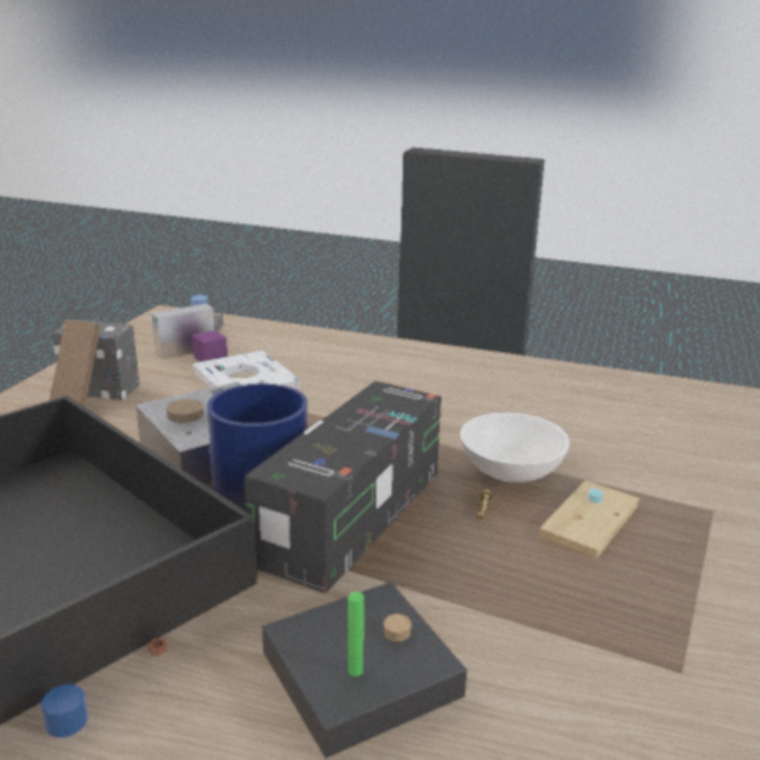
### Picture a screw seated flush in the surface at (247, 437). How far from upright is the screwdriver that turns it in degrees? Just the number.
90

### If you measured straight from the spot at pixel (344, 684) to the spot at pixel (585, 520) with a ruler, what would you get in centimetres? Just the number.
33.8

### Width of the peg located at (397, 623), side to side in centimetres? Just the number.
2.1

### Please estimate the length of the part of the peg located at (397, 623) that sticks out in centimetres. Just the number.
0.9

